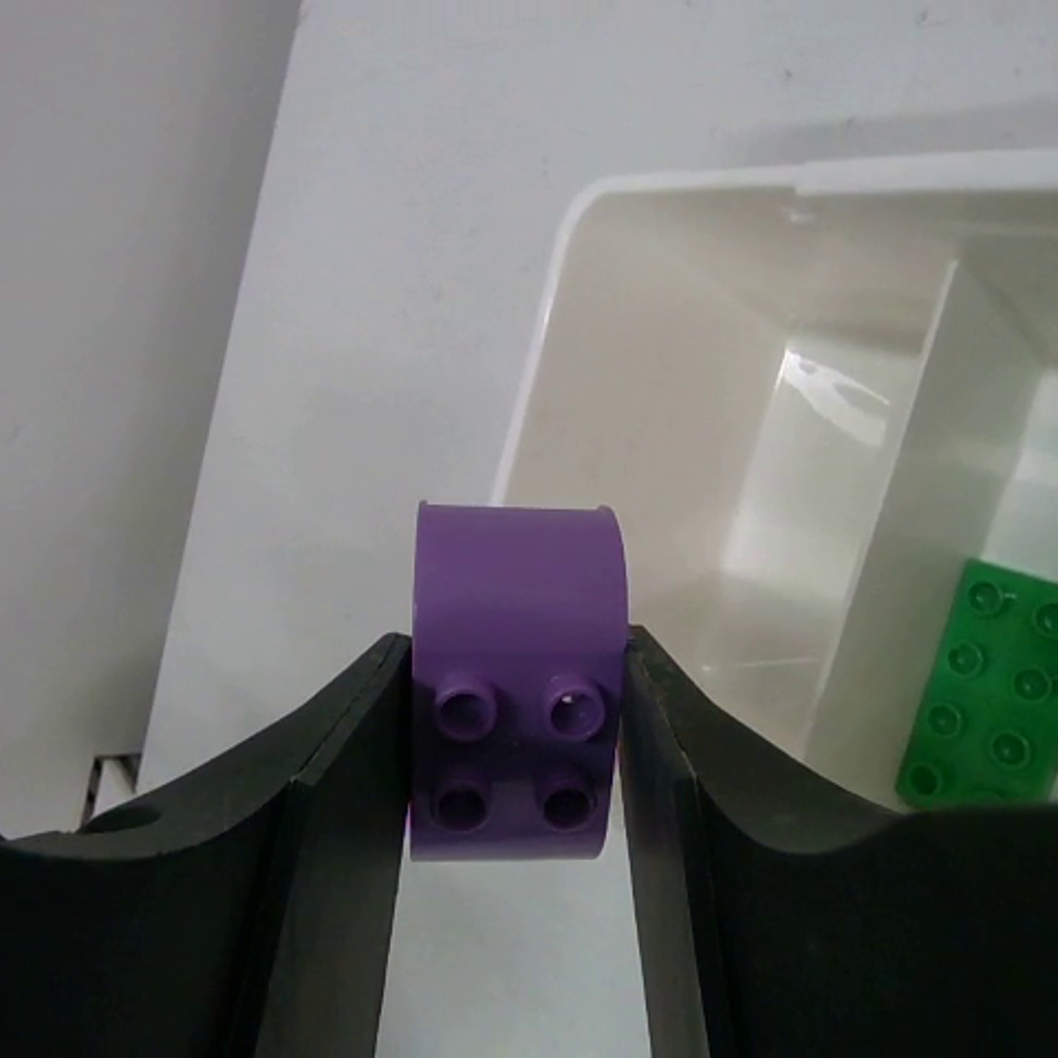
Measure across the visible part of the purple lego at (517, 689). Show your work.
Physical size ≈ 5.5 cm
Edges: (511, 857), (524, 507)
Apparent size = √((524 - 511)² + (857 - 507)²) = 350 px
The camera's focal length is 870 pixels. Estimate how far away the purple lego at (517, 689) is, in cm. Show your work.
Distance from the camera = focal length × physical size / apparent size = 870 × 5.5 / 350 = 13.7 cm
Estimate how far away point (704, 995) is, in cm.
6.4
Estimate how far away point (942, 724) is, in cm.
21.4
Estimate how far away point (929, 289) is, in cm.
19.8
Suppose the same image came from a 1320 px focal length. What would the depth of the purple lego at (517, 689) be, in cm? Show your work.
Distance from the camera = focal length × physical size / apparent size = 1320 × 5.5 / 350 = 20.7 cm
